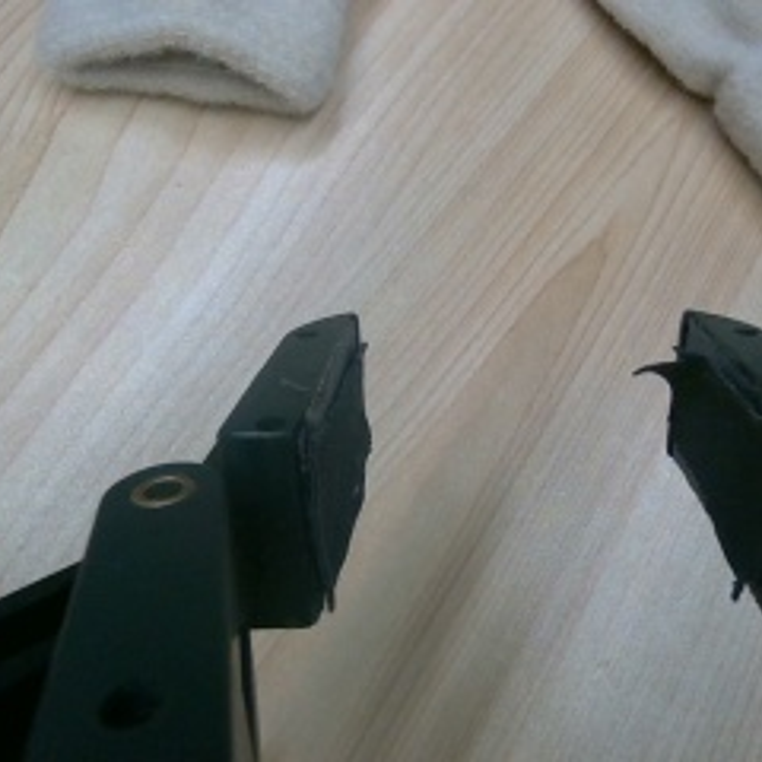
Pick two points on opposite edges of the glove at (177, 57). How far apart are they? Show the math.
Physical size ~ 7.4 cm
Edges: (42, 57), (338, 57)
Size in the image = 338 - 42 = 296 px
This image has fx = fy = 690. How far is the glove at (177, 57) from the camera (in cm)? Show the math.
Distance = focal length * physical size / size in the image = 690 * 7.4 / 296 = 17.2 cm
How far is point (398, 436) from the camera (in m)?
0.158
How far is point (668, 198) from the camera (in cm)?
19.2
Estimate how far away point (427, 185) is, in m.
0.183
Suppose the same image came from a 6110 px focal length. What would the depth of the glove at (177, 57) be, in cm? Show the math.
Distance = focal length * physical size / size in the image = 6110 * 7.4 / 296 = 152.8 cm
